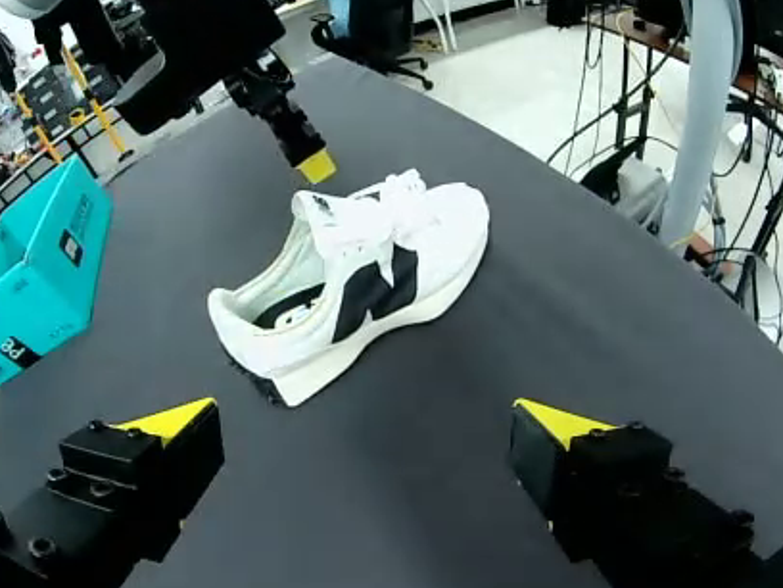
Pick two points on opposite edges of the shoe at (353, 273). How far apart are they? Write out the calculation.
Real size ≈ 14.4 cm
Opposite edges: (303, 193), (389, 329)
Apparent size = √((389 - 303)² + (329 - 193)²) = 161 px
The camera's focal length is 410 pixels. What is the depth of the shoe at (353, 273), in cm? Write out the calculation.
Distance from the camera = focal length · real size / apparent size = 410 · 14.4 / 161 = 36.7 cm
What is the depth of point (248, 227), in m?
0.570
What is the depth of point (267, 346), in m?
0.315
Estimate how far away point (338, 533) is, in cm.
25.9
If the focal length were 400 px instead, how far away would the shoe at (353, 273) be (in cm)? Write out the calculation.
Distance from the camera = focal length · real size / apparent size = 400 · 14.4 / 161 = 35.8 cm
